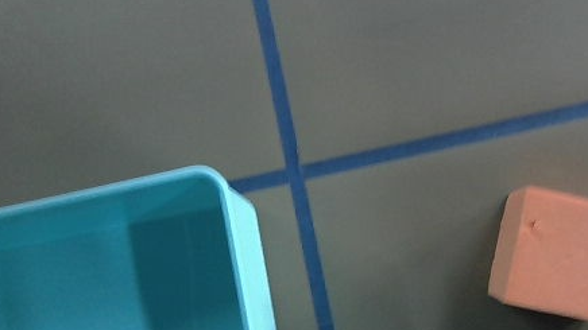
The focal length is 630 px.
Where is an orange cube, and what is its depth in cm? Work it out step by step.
Pixel: (568, 248)
Edges: (555, 312), (578, 197)
Size in pixels = sqrt((578 - 555)**2 + (312 - 197)**2) = 117 px
Real size ~ 6.1 cm
Distance = focal length * real size / size in pixels = 630 * 6.1 / 117 = 32.8 cm
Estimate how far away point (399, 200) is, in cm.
39.1
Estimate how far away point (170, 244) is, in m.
0.395
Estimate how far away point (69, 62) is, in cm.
40.5
